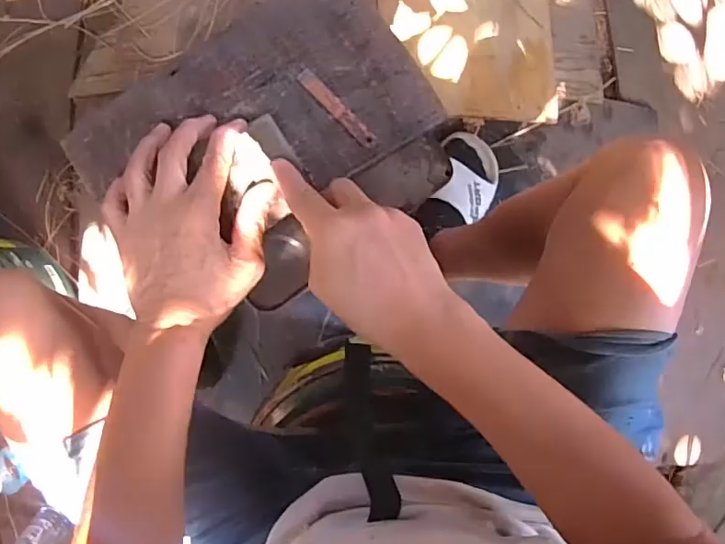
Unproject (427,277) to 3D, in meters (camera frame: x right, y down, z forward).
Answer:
(0.040, 0.003, 0.349)

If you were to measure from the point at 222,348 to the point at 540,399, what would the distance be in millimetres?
576

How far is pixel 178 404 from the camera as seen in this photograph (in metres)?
0.335

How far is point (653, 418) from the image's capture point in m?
0.415

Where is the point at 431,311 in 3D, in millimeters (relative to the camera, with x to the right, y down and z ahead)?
(42, 24, 342)

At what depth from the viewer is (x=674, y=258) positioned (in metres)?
0.376

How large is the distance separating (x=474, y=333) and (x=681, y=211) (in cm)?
19.1

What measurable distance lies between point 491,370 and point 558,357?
0.343 ft

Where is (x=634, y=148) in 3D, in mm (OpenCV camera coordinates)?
(212, -105, 406)

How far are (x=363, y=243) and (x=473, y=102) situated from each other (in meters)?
0.561

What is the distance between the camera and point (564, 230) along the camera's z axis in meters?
0.439

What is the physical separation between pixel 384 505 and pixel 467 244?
0.363 metres

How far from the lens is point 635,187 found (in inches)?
15.26

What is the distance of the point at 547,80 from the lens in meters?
0.821

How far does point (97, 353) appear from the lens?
1.279ft

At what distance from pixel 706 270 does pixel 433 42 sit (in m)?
0.615

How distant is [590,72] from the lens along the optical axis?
84.3 cm

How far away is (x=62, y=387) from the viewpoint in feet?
1.159
